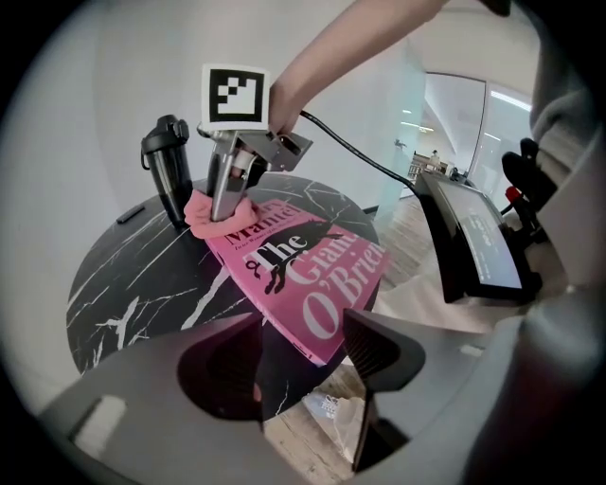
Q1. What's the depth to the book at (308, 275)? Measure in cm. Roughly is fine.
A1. 14

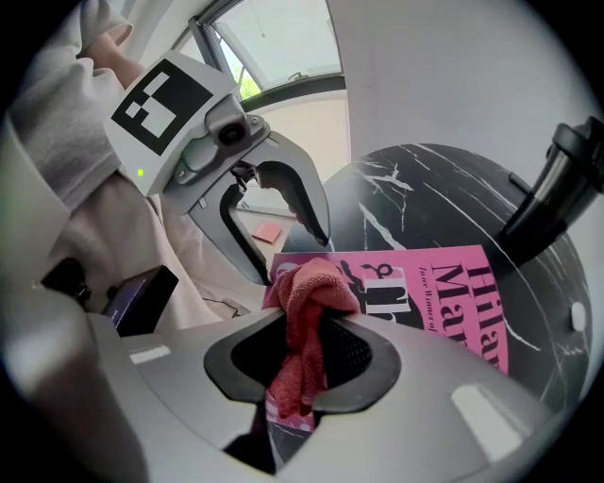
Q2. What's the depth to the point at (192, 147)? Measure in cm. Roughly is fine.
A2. 8

